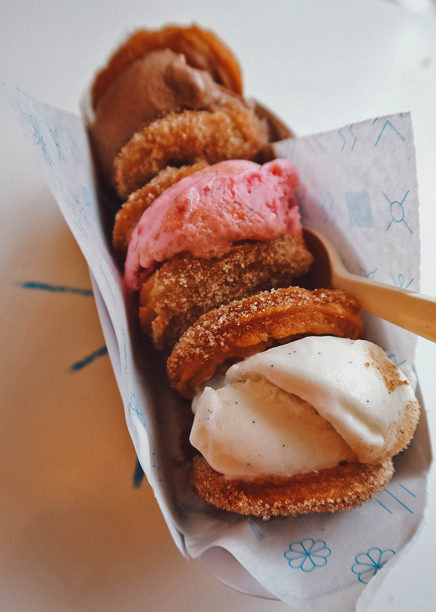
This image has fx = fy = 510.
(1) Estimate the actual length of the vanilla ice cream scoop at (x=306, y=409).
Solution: 2.6 inches.
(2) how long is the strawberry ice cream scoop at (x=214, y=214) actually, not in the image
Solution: 2.5 inches.
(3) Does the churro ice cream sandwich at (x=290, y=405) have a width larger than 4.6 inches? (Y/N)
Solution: N.
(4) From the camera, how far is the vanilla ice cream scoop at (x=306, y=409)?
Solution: 6.1 inches.
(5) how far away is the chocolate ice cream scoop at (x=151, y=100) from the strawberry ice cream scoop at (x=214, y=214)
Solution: 2.7 inches.
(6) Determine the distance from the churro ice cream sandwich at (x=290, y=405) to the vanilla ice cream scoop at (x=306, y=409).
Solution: 0.2 inches.
